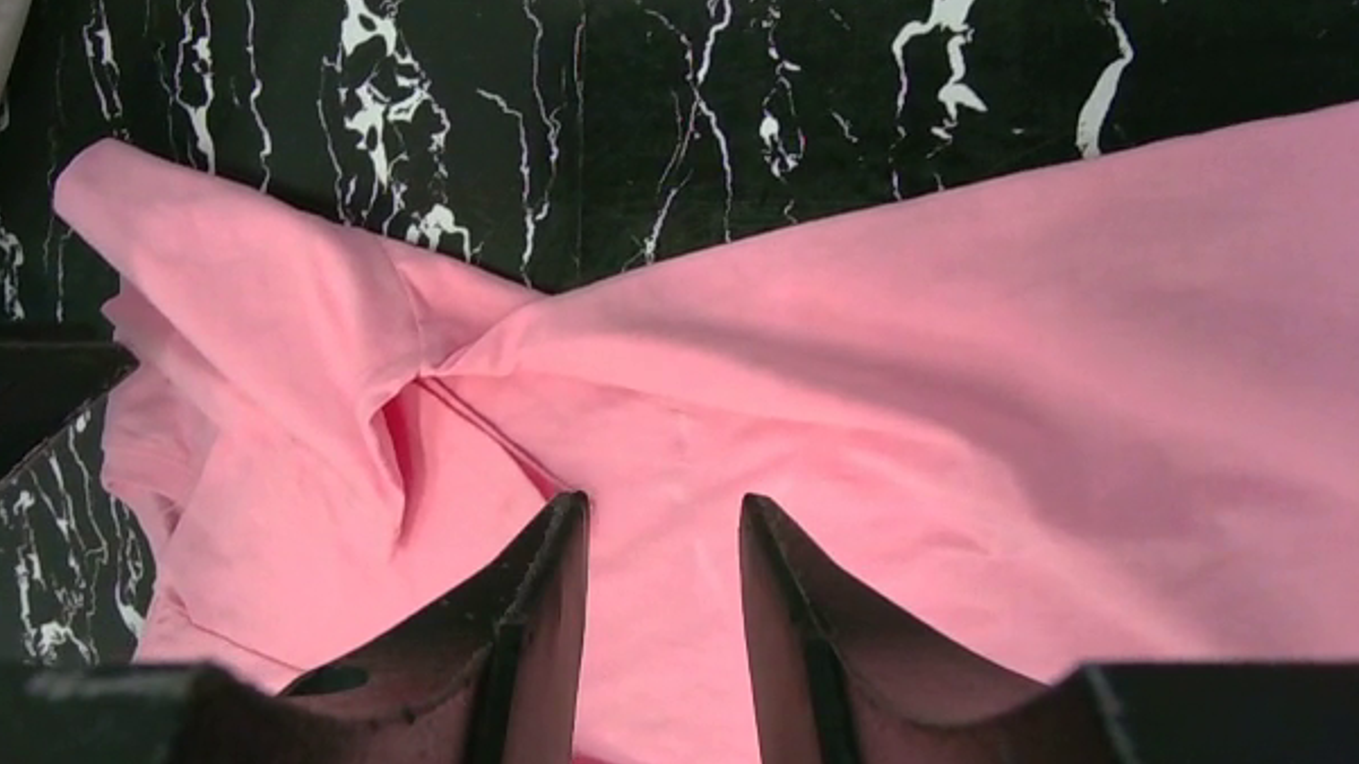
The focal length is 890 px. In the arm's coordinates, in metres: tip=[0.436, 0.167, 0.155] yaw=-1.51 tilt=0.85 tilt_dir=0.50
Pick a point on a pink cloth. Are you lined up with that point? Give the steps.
Pink cloth: pixel (1066, 401)
Going straight down, the gripper lands at: (861, 413)
Offset right in the image ≈ 0.056 m
Offset up in the image ≈ 0.006 m
Image right, in the arm's axes = (cos(yaw), sin(yaw)) = (cos(-1.51), sin(-1.51)) = (0.061, -0.998)
Image up, in the arm's axes = (-sin(yaw), cos(yaw)) = (0.998, 0.061)
Move = offset right * image right + offset up * image up = 0.056 * (0.061, -0.998) + 0.006 * (0.998, 0.061) = (0.009, -0.056) m
Target = tip + move = (0.436, 0.167) + (0.009, -0.056) = (0.445, 0.111) m
Distance to move = sqrt(0.009^2 + (-0.056)^2) = 0.057 m
Lined up (within 0.02 m)? 0.057 >= 0.02, so no
